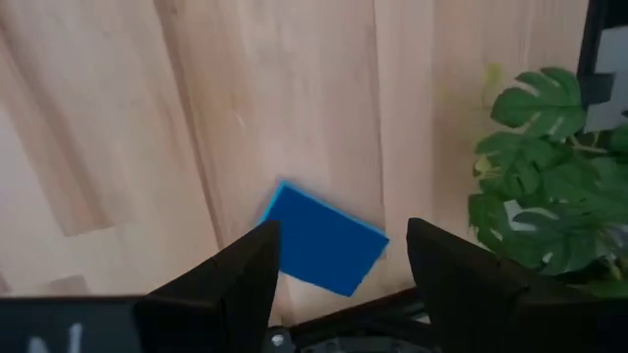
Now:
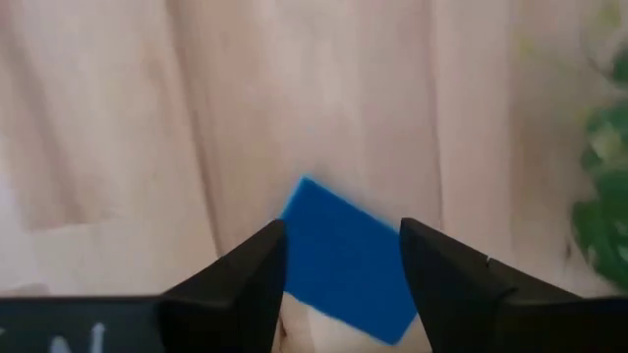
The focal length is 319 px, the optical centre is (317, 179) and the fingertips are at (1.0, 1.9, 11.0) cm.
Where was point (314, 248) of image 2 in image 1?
[293, 235]
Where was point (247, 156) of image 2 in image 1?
[239, 171]
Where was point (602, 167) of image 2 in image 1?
[482, 176]
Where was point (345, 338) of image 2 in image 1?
[313, 294]
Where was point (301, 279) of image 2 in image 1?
[285, 259]
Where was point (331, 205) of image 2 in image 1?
[304, 203]
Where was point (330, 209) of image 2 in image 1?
[304, 207]
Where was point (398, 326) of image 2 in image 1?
[353, 284]
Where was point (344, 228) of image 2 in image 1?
[314, 219]
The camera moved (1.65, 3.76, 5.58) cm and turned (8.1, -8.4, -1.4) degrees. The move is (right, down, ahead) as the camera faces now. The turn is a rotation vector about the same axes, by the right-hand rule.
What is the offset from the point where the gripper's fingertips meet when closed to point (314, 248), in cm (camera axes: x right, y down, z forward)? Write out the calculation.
Same point in image 1: (293, 235)
Lens distortion: small
Corrected for the turn = (293, 235) rotated by (-8.1, 8.4, 1.4) degrees = (338, 283)
Disparity in y = 283 − 248 = 35 px
Pixels from centre = 283 − 179 = 104 px
Depth = (focal length × move down − pixels from centre × move ahead) ÷ disparity = (319 × 3.76 − 104 × 5.58) ÷ 35 = (1199.44 − 580.32) ÷ 35 = 619.12 ÷ 35 = 17.7 cm
Right of the camera = (x − centre x) × depth ÷ focal length = (314 − 317) × 17.7 ÷ 319 = -0.2 cm
Down from the camera = (y − centre y) × depth ÷ focal length = (248 − 179) × 17.7 ÷ 319 = 3.8 cm
Offset = (right, down, depth) − fingertips = (-0.2, 3.8, 17.7) − (1.0, 1.9, 11.0) = (-1.2, 1.9, 6.7) cm
If I closed now, would that point be between the fingertips? no
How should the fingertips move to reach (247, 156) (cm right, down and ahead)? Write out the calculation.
Same point in image 1: (239, 171)
Lens distortion: small
Corrected for the turn = (239, 171) rotated by (-8.1, 8.4, 1.4) degrees = (287, 215)
Disparity in y = 215 − 156 = 59 px
Pixels from centre = 215 − 179 = 36 px
Depth = (focal length × move down − pixels from centre × move ahead) ÷ disparity = (319 × 3.76 − 36 × 5.58) ÷ 59 = (1199.44 − 200.88) ÷ 59 = 998.56 ÷ 59 = 16.9 cm
Right of the camera = (x − centre x) × depth ÷ focal length = (247 − 317) × 16.9 ÷ 319 = -3.7 cm
Down from the camera = (y − centre y) × depth ÷ focal length = (156 − 179) × 16.9 ÷ 319 = -1.2 cm
Offset = (right, down, depth) − fingertips = (-3.7, -1.2, 16.9) − (1.0, 1.9, 11.0) = (-4.7, -3.1, 5.9) cm
If I closed now, would that point be between the fingertips? no
